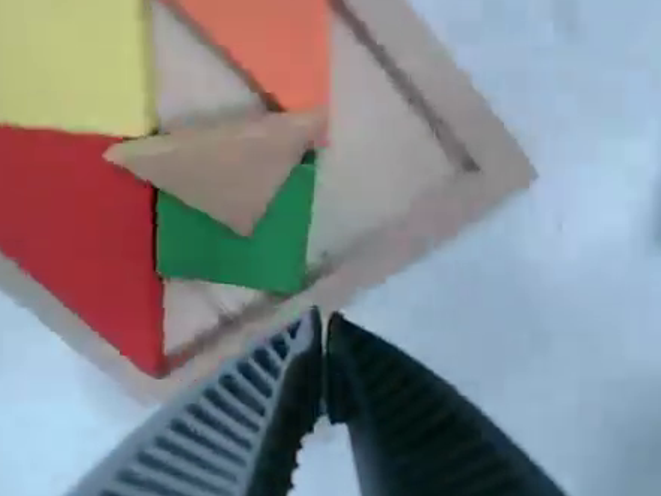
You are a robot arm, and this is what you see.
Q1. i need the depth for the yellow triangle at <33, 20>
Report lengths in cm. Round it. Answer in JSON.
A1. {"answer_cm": 14}

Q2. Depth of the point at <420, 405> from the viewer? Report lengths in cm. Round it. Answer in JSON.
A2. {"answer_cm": 10}

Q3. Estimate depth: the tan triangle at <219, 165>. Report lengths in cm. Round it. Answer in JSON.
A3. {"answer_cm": 15}

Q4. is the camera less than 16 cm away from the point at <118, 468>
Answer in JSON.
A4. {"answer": true}

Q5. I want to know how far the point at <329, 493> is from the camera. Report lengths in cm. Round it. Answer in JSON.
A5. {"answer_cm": 21}

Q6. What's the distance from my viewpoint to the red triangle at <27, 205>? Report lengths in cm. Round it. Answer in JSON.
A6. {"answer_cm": 16}

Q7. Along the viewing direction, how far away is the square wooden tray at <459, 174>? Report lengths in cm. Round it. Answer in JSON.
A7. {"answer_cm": 15}

